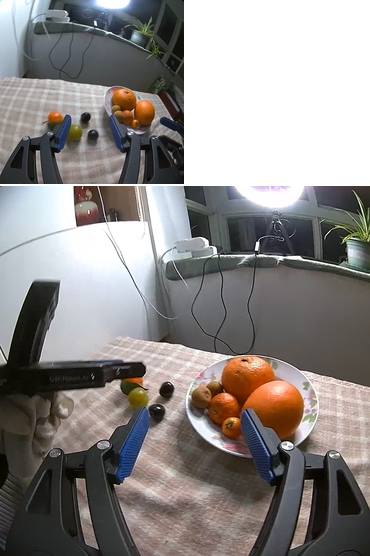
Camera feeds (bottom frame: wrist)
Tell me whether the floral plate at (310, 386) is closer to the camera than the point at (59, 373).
no
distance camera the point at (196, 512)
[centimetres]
13.4 cm
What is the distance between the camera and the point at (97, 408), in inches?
11.4 in
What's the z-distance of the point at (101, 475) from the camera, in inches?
2.3 in
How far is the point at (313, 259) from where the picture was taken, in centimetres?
77.2 cm
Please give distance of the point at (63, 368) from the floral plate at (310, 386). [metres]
0.288 m
